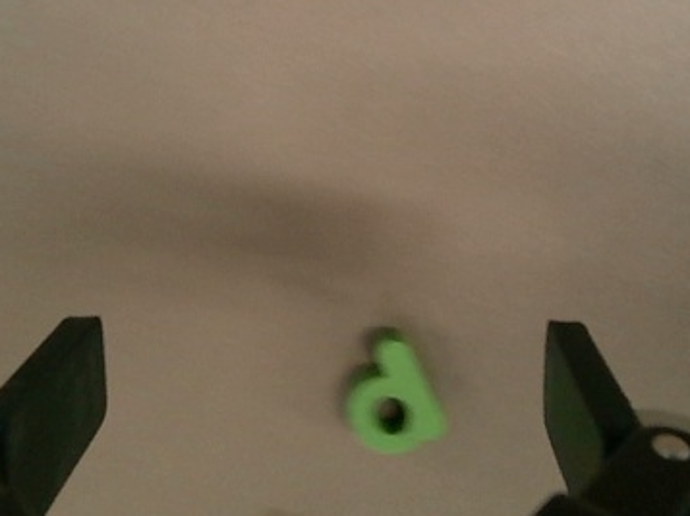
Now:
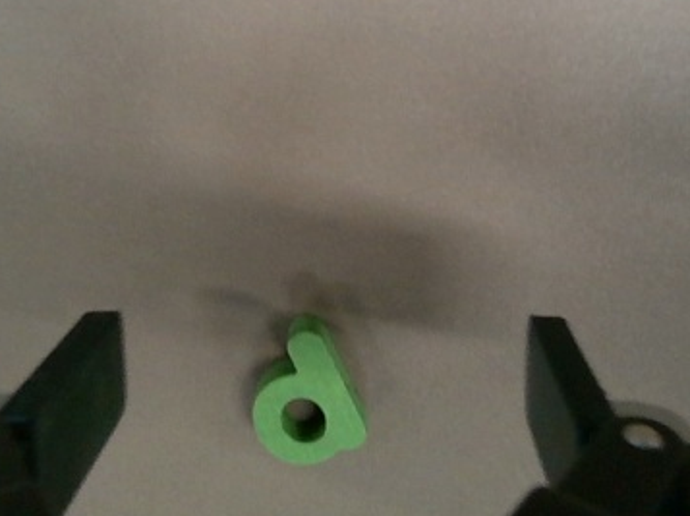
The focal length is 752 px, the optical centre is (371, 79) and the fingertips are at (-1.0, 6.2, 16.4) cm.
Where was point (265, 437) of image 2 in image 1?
[357, 431]
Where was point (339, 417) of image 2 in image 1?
[422, 413]
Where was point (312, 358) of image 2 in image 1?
[396, 363]
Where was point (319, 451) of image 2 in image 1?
[406, 442]
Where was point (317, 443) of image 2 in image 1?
[404, 435]
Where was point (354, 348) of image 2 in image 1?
[432, 354]
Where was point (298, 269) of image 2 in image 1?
[379, 283]
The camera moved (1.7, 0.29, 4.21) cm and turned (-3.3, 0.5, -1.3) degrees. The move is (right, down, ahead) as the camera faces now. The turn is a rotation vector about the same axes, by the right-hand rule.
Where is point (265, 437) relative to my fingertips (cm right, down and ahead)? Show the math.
In image 1: (357, 431)
Lens distortion: small
Without the rotation = (357, 431) rotated by (3.3, -0.5, 1.3) degrees = (344, 379)
Disparity in x = 344 - 265 = 79 px
Pixels from centre = 344 - 371 = -27 px
Depth = (focal length × move right - pixels from centre × move ahead) / disparity = (752 × 1.7 - (-27) × 4.21) / 79 = (1278.4 - (-113.67)) / 79 = 1392.07 / 79 = 17.6 cm
Right of the camera = (x - centre x) × depth / focal length = (265 - 371) × 17.6 / 752 = -2.5 cm
Down from the camera = (y - centre y) × depth / focal length = (437 - 79) × 17.6 / 752 = 8.4 cm
Offset = (right, down, depth) - fingertips = (-2.5, 8.4, 17.6) - (-1.0, 6.2, 16.4) = (-1.5, 2.2, 1.2) cm
Between the fingers? no
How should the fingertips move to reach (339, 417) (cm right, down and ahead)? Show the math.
In image 1: (422, 413)
Lens distortion: small
Without the rotation = (422, 413) rotated by (3.3, -0.5, 1.3) degrees = (407, 363)
Disparity in x = 407 - 339 = 68 px
Pixels from centre = 407 - 371 = 36 px
Depth = (focal length × move right - pixels from centre × move ahead) / disparity = (752 × 1.7 - 36 × 4.21) / 68 = (1278.4 - 151.56) / 68 = 1126.84 / 68 = 16.6 cm
Right of the camera = (x - centre x) × depth / focal length = (339 - 371) × 16.6 / 752 = -0.7 cm
Down from the camera = (y - centre y) × depth / focal length = (417 - 79) × 16.6 / 752 = 7.5 cm
Offset = (right, down, depth) - fingertips = (-0.7, 7.5, 16.6) - (-1.0, 6.2, 16.4) = (0.3, 1.3, 0.2) cm
Between the fingers? maybe
